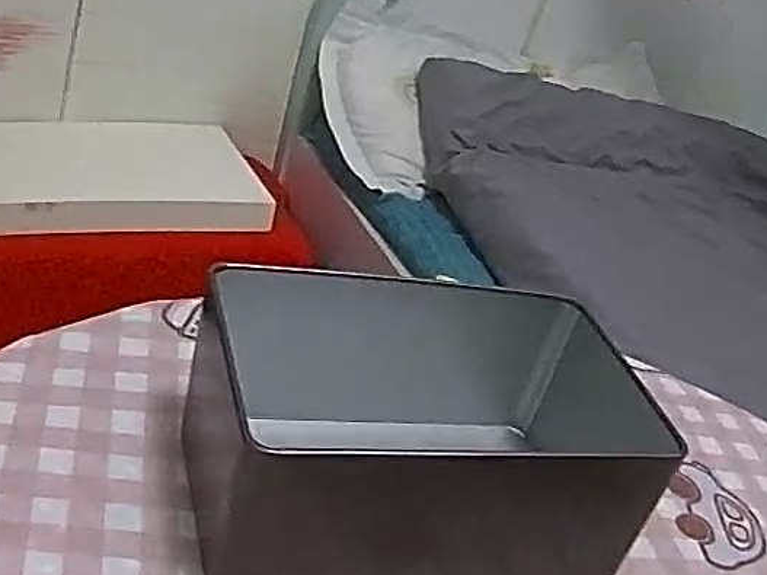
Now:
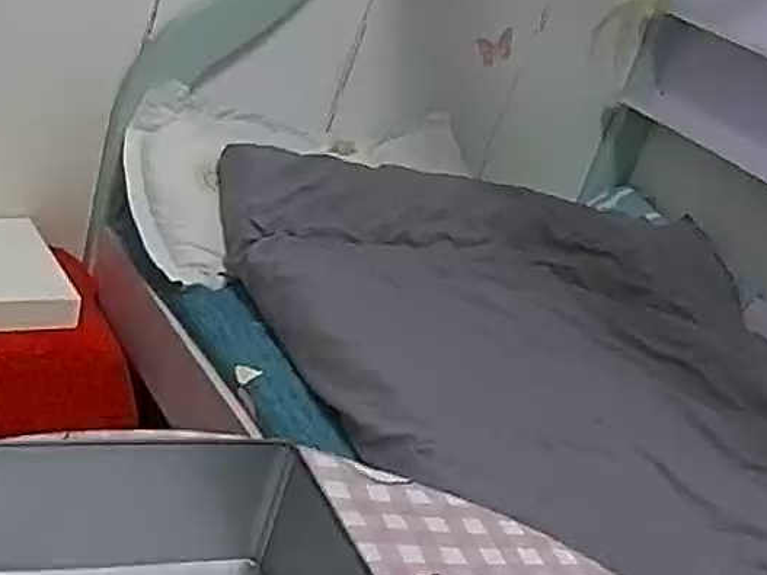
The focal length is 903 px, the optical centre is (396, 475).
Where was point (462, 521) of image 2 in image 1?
[715, 414]
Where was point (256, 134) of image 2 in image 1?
[456, 50]
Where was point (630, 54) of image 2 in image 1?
out of view
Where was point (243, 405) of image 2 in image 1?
hidden
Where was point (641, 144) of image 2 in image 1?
out of view
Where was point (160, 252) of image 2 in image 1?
[358, 161]
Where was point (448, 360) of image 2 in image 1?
[654, 282]
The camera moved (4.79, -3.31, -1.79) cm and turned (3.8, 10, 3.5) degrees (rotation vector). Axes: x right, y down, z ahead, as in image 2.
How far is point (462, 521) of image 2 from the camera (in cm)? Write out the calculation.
In image 1: (715, 414)
Lens distortion: too large to triangulate
Depth by eye ~ 48.2 cm
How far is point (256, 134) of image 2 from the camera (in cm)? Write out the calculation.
In image 1: (456, 50)
Lens distortion: too large to triangulate
Depth by eye ~ 144.9 cm
